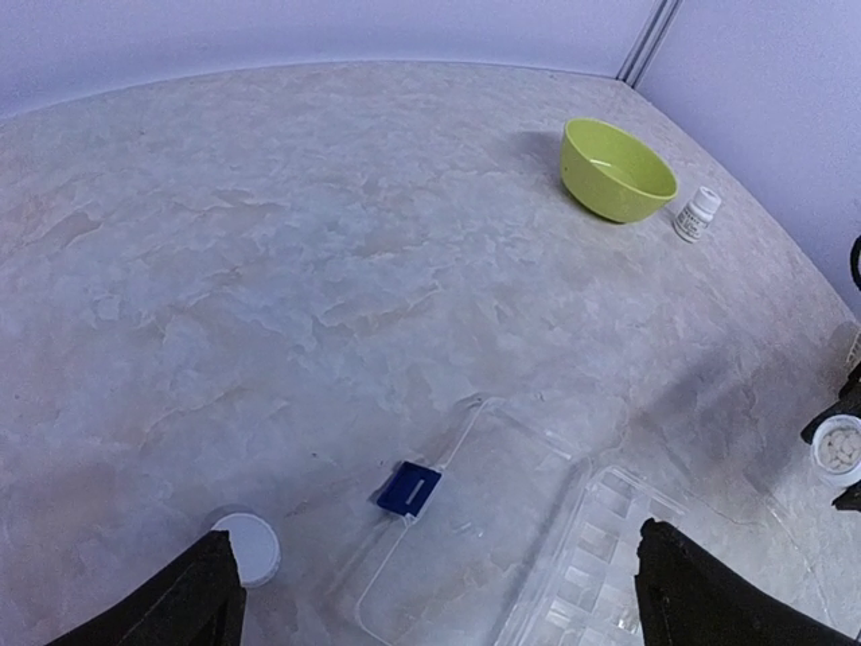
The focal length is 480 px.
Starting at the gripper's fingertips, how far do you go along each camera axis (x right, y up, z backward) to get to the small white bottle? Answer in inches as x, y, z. (9.7, 5.9, -11.8)
